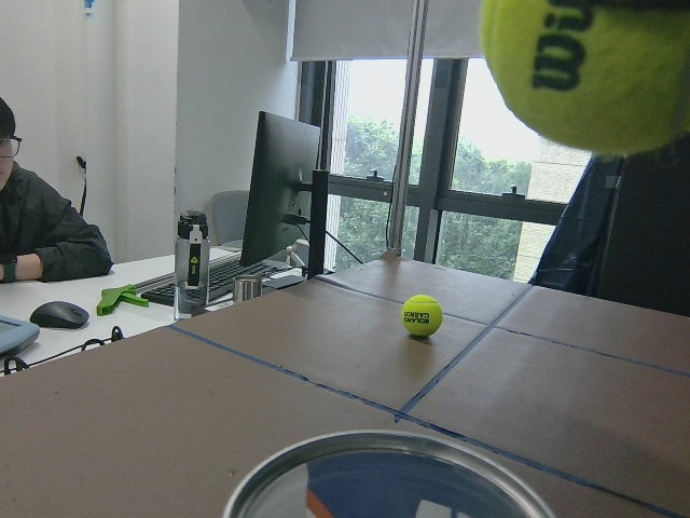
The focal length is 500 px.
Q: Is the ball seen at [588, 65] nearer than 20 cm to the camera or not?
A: yes
